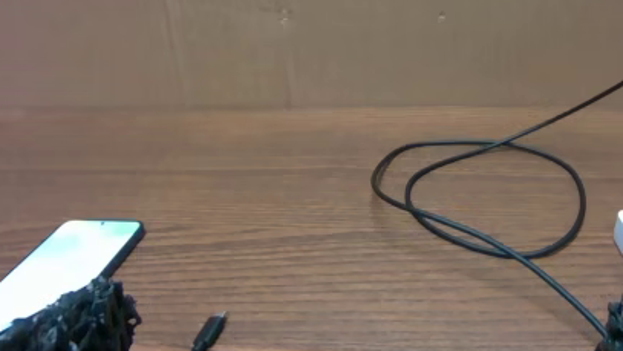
Operator: Because of the phone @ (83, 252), which side of the frame is the risky lane, left or right?
Robot: left
Operator: Are both of these false from the camera's view: 'the phone is left of the gripper' and 'the gripper is right of the phone'?
Robot: no
